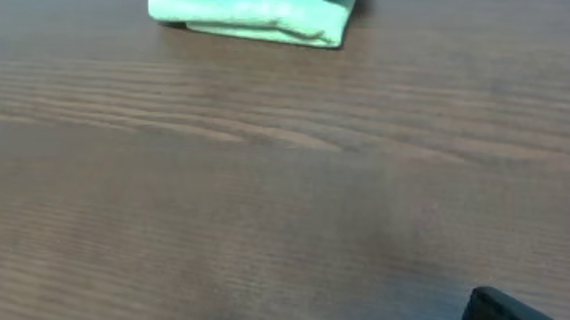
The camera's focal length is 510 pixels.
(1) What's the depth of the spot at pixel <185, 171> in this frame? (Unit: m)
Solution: About 0.317m.
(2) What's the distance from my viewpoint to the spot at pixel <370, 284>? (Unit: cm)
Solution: Maybe 26.1cm.
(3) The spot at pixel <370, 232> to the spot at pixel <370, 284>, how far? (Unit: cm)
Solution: They're about 3.1cm apart.
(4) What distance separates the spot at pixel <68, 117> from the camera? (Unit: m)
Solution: Roughly 0.359m from the viewpoint.
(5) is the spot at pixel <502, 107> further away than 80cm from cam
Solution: No
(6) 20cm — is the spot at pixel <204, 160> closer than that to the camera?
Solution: No
